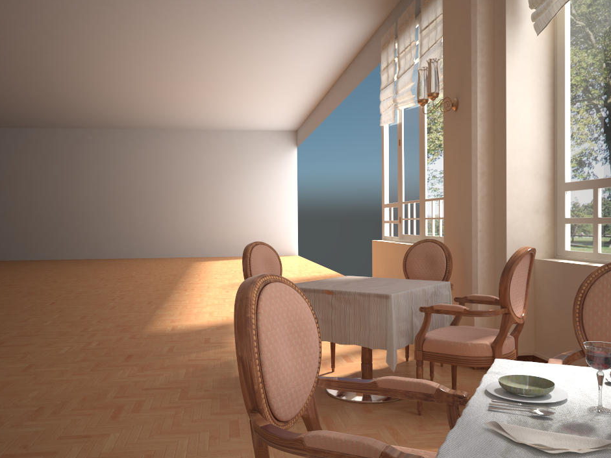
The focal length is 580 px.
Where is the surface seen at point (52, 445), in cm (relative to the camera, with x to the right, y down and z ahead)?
(-122, 105, 275)

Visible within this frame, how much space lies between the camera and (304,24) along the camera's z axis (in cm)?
858

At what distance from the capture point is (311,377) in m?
1.59

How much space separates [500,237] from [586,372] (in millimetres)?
2656

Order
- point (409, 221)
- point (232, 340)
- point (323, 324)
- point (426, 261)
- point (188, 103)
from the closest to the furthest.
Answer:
point (323, 324), point (426, 261), point (232, 340), point (409, 221), point (188, 103)

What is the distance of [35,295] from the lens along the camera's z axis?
340 inches

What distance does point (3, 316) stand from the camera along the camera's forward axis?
663 centimetres

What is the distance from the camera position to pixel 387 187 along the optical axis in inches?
317

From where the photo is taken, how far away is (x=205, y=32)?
8857 mm

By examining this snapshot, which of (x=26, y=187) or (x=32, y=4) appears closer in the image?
(x=32, y=4)

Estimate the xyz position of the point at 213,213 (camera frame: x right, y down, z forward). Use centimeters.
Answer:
(-291, -50, 1809)

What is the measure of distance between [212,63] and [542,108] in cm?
772

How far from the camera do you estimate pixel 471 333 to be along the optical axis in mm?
3243

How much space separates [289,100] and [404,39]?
7.01 meters

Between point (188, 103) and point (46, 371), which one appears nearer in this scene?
point (46, 371)

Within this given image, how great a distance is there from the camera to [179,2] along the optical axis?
762cm

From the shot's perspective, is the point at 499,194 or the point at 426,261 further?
the point at 426,261

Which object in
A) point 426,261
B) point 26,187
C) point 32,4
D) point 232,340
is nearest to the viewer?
point 426,261

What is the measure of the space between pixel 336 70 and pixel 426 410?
29.3ft

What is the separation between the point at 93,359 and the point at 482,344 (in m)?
3.04

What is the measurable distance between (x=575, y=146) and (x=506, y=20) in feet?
3.21

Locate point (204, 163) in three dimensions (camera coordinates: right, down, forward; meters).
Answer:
(-3.18, -2.05, 18.03)

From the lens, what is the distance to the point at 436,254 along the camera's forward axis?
14.0 ft
